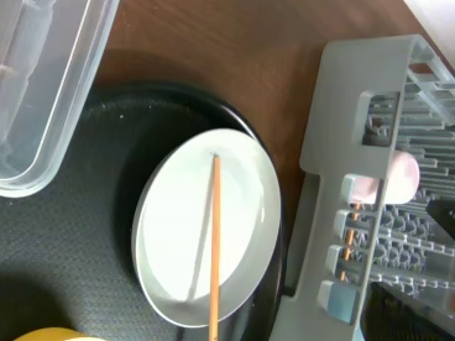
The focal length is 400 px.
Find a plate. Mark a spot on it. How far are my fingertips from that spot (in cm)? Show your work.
Where the fingertips would meet: pixel (166, 305), depth ≈ 9.5 cm
Plate: pixel (171, 237), depth ≈ 36.5 cm
Forward = object depth - fingertip depth = 36.5 - 9.5 = 27.0 cm
Right of the fingertips ≈ 0.2 cm
Down from the fingertips ≈ 3.3 cm
Straight-line distance = sqrt(forward^2 + right^2 + down^2) = sqrt(27.0^2 + 0.2^2 + 3.3^2) = 27.2 cm
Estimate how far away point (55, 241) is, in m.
0.295
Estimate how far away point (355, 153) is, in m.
0.446
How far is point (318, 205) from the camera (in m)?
0.460
